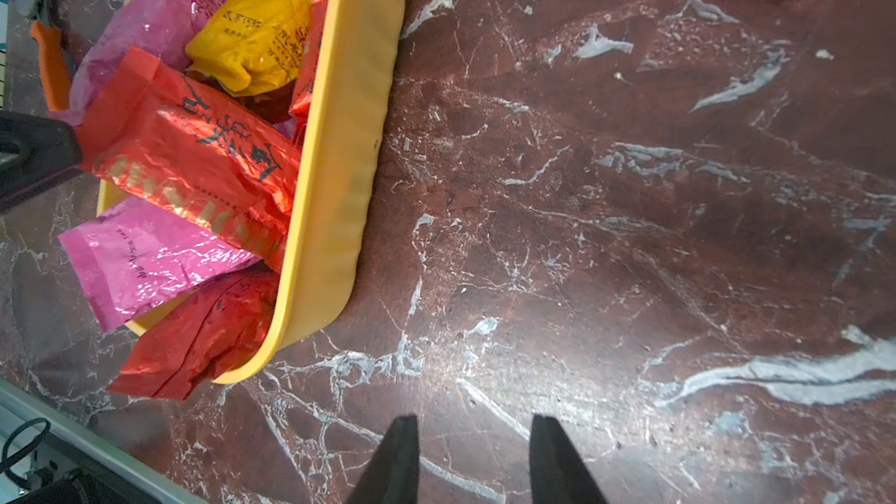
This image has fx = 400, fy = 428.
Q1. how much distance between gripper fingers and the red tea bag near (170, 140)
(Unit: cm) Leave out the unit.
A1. 17.4

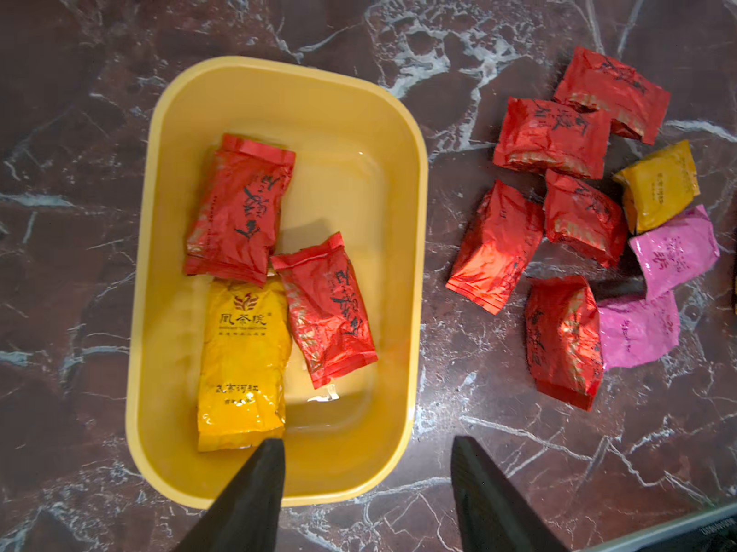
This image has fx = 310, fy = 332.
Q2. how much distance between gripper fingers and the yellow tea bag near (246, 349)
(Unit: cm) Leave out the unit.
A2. 13.4

